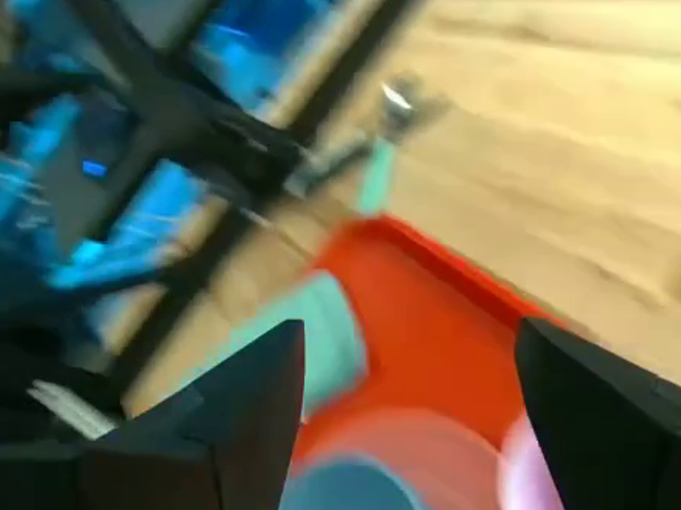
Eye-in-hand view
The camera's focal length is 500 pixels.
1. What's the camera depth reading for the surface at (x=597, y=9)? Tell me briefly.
Its depth is about 0.464 m.
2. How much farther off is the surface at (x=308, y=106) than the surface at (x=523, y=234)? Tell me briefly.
The surface at (x=308, y=106) sits 0.316 m further back.
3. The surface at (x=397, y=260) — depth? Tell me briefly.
Looks like 0.484 m.
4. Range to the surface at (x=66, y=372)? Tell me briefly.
The surface at (x=66, y=372) sits about 0.641 m away.
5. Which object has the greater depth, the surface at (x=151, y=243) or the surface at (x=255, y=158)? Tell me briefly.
The farther one is the surface at (x=151, y=243).
